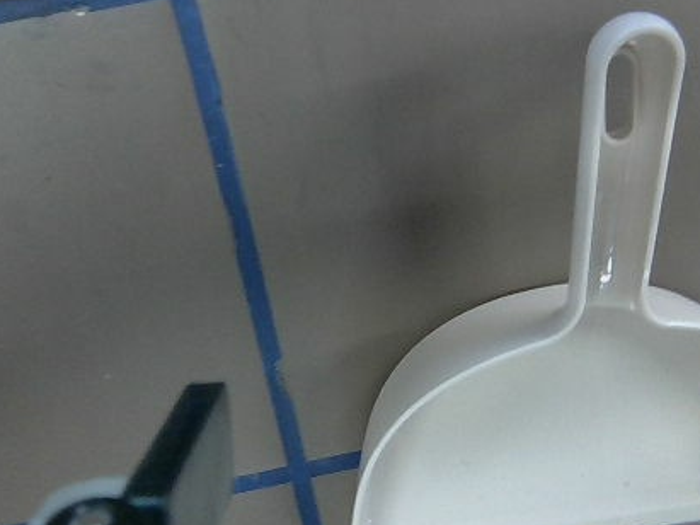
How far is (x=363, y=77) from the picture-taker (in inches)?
12.97

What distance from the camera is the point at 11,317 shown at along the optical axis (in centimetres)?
35.7

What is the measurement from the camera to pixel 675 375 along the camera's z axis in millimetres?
394

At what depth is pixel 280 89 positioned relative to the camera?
0.330 m

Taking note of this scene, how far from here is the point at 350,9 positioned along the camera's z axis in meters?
0.321

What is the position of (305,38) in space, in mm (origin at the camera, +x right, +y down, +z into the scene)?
(-18, -93, 324)

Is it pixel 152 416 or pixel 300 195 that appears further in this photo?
pixel 152 416

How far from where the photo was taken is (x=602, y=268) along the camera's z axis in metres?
0.361

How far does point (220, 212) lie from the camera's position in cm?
34.6

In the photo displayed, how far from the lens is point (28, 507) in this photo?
396 millimetres

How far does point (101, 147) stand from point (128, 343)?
0.090 metres

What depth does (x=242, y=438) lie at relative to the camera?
1.280ft

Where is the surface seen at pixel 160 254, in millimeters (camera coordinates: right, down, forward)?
(-82, -4, 351)

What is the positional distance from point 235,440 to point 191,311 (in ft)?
0.237

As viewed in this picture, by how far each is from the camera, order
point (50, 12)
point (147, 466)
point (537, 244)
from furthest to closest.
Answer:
point (537, 244) → point (50, 12) → point (147, 466)

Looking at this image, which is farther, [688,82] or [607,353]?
[607,353]

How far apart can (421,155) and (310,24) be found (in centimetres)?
7.3

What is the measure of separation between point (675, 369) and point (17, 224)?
0.317m

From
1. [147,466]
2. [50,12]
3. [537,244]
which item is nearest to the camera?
[147,466]

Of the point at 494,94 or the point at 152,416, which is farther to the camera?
the point at 152,416

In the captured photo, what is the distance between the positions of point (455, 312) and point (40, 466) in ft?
0.679

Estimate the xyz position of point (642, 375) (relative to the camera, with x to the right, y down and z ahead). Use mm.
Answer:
(148, 58, 394)

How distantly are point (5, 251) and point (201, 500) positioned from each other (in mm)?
257
